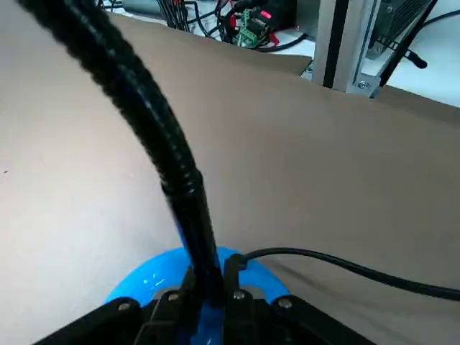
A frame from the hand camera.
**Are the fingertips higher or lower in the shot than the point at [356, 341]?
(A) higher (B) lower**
(A)

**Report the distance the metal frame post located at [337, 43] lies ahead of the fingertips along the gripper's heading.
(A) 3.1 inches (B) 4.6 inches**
(B)

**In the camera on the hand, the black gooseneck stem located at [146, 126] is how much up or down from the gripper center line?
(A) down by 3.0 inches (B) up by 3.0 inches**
(B)

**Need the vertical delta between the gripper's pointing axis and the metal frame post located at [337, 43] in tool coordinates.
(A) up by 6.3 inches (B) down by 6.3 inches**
(A)

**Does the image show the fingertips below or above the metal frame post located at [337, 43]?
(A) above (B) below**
(B)

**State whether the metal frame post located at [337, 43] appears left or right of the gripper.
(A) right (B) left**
(A)

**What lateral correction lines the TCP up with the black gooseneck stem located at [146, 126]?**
left by 0.4 inches

